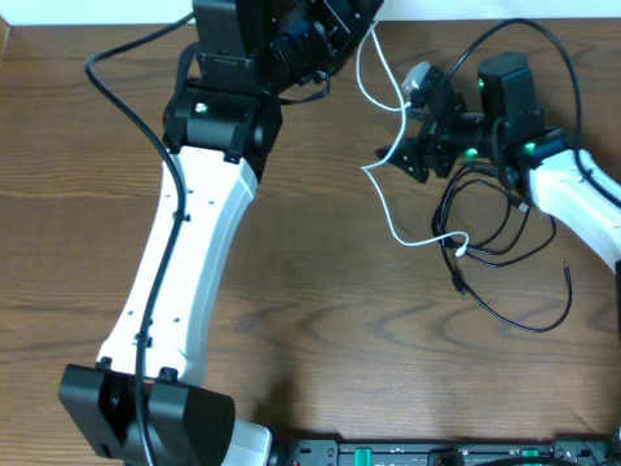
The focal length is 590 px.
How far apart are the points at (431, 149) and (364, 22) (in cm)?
19.2
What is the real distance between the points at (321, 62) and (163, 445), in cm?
36.6
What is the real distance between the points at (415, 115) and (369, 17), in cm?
24.3
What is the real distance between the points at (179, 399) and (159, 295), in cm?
7.7
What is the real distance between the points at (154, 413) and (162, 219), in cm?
14.3
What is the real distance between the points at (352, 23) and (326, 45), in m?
0.035
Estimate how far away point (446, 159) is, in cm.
76.8
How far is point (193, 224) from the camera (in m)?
0.446
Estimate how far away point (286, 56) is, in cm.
54.2
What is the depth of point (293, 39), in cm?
54.6
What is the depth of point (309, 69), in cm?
56.9
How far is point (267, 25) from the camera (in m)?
0.496
